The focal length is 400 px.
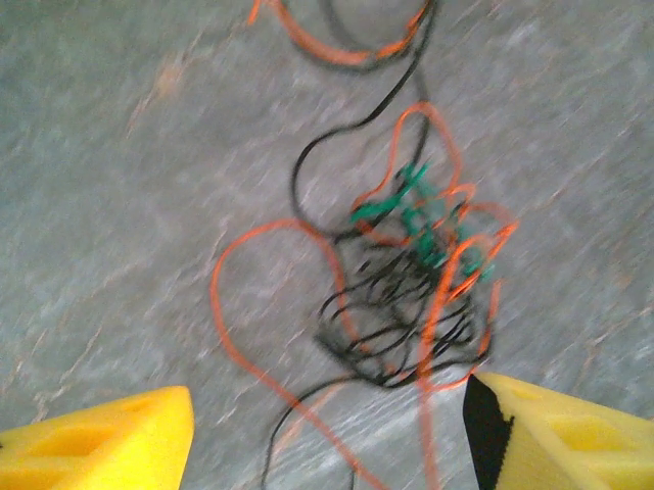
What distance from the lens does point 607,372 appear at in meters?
0.243

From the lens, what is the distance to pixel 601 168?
0.250 metres

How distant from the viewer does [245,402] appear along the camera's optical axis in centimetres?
18.8

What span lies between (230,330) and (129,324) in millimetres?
44

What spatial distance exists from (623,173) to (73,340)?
324mm

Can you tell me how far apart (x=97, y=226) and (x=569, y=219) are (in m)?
0.258

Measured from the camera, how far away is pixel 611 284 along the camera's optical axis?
0.247m

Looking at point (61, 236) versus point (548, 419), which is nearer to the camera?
point (548, 419)

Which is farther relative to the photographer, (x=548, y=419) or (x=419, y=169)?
(x=419, y=169)

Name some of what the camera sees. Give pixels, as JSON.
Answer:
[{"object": "cables", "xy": [409, 286]}]

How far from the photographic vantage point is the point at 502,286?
8.95 inches

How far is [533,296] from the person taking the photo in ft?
0.762

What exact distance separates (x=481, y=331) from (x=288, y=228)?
0.122 metres

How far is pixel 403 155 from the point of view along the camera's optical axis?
216mm

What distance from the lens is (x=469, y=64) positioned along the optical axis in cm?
23.0

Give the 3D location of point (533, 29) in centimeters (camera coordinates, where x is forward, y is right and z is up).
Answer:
(24.3, 12.9, 13.3)

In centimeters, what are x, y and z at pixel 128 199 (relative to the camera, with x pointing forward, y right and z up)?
(18.0, -8.7, 2.1)

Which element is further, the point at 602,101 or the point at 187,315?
the point at 602,101
